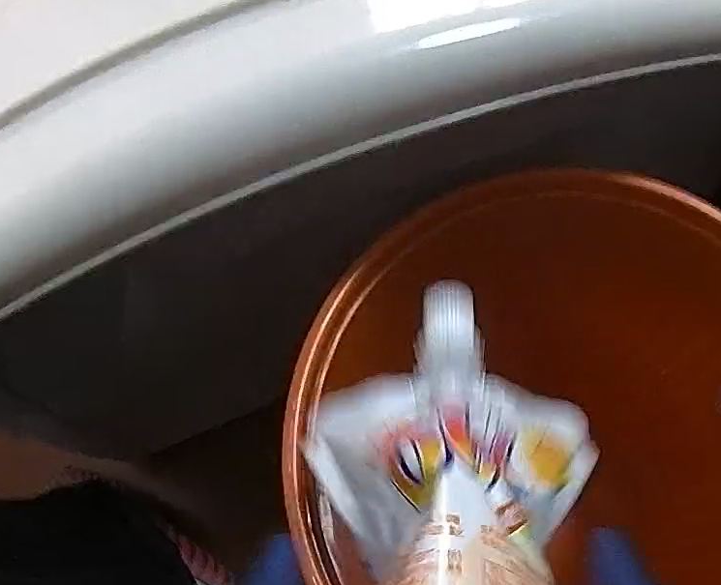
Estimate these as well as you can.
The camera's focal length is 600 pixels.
Guess how far point column 113, row 194 is from the lens.
[A] 313 mm
[B] 39 mm
[C] 78 mm
[D] 156 mm
D
checking depth order, point column 313, row 504 or point column 482, row 231 nearer the camera?
[A] point column 482, row 231
[B] point column 313, row 504
B
Along the viewing direction, how far away is point column 372, row 302?
[A] 230 mm
[B] 777 mm
[C] 345 mm
[D] 518 mm
A
Point column 674, row 299 or point column 521, row 46, farther from camera?
[A] point column 674, row 299
[B] point column 521, row 46
A
Report the depth value at point column 12, row 101.
[A] 185 mm
[B] 312 mm
[C] 527 mm
A
Give an estimate of the distance between point column 313, row 504 and point column 482, row 231.
[A] 61 mm
[B] 128 mm
[C] 563 mm
[D] 268 mm
B
